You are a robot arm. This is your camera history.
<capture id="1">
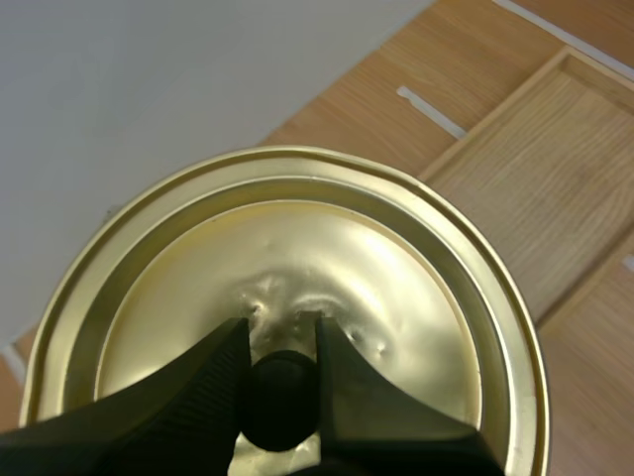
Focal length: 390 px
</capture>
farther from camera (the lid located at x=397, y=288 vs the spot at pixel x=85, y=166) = spot at pixel x=85, y=166
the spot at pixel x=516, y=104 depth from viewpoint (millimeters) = 361
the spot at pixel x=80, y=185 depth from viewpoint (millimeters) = 403
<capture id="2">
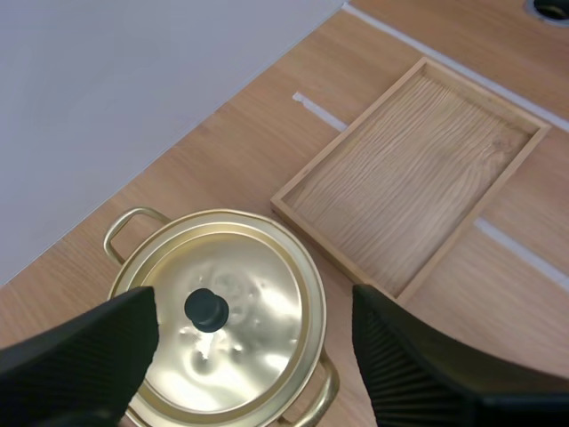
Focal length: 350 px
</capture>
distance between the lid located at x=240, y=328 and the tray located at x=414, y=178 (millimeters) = 234
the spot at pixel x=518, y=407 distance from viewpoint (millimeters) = 47
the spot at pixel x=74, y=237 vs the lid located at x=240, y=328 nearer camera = lid located at x=240, y=328
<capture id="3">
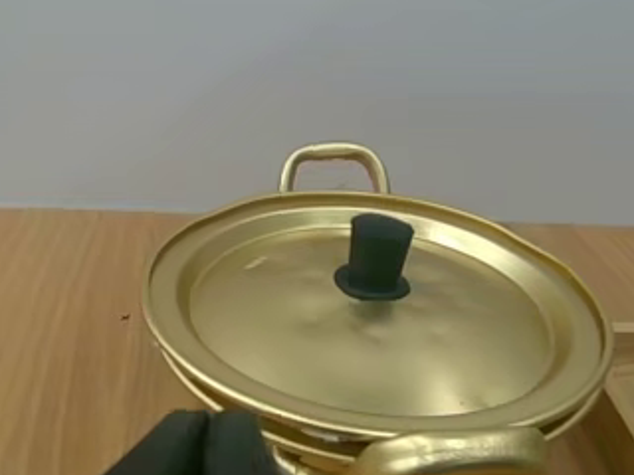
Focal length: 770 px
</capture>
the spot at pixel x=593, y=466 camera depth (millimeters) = 320
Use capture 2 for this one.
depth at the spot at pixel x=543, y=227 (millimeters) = 339
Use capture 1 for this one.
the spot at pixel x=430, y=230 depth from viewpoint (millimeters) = 134
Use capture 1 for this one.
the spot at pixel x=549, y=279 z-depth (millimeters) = 309
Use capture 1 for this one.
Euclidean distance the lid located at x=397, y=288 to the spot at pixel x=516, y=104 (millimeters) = 307
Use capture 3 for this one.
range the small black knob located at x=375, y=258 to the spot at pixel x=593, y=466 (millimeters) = 138
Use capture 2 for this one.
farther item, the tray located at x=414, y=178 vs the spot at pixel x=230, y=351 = tray located at x=414, y=178
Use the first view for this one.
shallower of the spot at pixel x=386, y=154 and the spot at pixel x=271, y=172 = spot at pixel x=271, y=172
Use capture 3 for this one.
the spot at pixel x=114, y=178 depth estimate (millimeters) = 474
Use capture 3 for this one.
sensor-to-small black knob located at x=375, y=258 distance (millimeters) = 271
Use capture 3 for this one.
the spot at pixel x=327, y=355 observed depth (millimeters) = 249
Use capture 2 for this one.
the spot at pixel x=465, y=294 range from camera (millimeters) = 320
